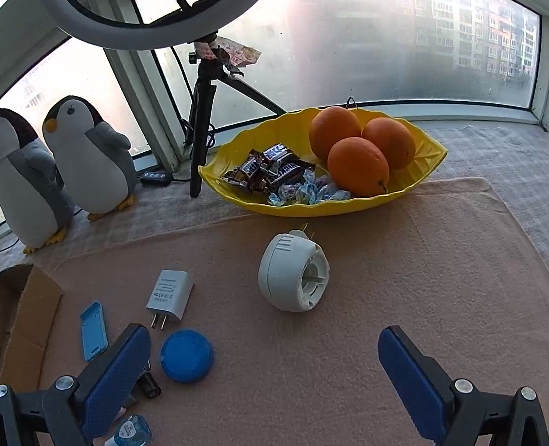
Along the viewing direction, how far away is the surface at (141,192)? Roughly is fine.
Approx. 43 centimeters
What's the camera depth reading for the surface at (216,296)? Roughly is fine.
Approx. 26 centimeters
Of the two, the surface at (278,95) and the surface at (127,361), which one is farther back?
The surface at (278,95)
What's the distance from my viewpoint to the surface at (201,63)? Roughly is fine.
Approx. 28 centimeters
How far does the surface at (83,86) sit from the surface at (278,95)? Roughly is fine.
Approx. 35 centimeters
